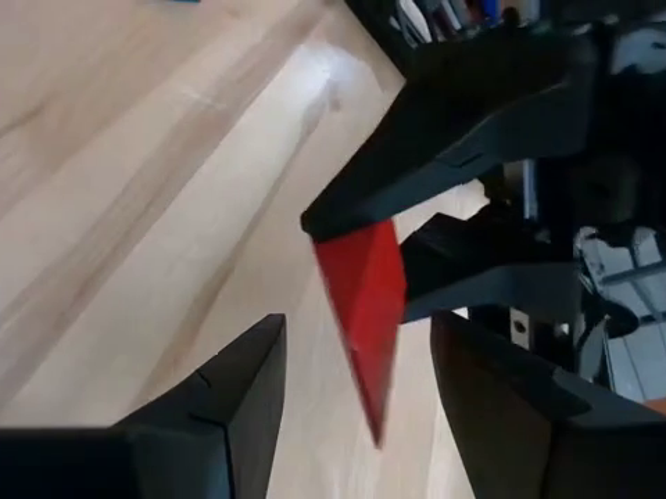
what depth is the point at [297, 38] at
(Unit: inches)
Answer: I'd say 14.8 in.
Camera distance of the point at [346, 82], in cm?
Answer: About 40.8 cm.
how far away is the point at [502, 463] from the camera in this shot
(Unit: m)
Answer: Around 0.072 m.
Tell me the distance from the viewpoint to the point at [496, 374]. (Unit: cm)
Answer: Looks like 7.4 cm.
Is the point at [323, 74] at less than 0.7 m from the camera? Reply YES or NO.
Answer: YES
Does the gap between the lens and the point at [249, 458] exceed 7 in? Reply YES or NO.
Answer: NO
